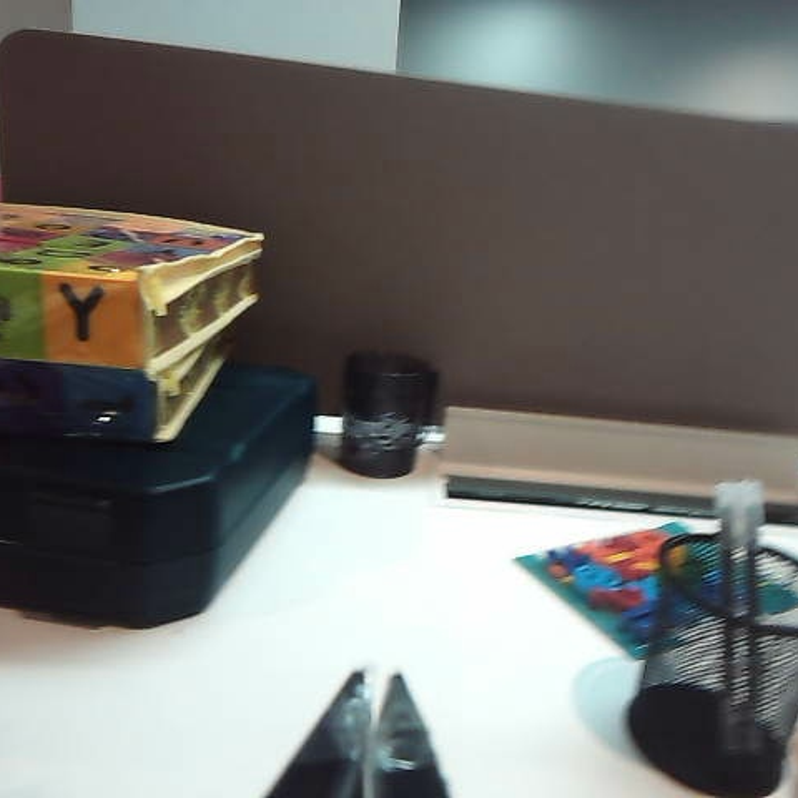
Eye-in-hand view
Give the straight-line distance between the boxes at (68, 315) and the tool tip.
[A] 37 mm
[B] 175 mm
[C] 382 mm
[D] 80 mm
[C]
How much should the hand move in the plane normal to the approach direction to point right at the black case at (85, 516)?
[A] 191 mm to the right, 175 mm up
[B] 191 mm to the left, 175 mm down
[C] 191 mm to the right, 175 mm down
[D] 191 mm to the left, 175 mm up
[B]
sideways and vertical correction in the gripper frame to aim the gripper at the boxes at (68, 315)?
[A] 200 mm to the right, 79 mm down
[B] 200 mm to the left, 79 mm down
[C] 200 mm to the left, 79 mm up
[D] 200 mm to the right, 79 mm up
[B]
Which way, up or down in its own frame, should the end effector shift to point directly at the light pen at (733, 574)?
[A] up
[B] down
[B]
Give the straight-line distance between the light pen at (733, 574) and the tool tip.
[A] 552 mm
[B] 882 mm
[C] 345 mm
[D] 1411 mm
[C]
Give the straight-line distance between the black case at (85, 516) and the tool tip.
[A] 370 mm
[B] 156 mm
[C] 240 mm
[A]
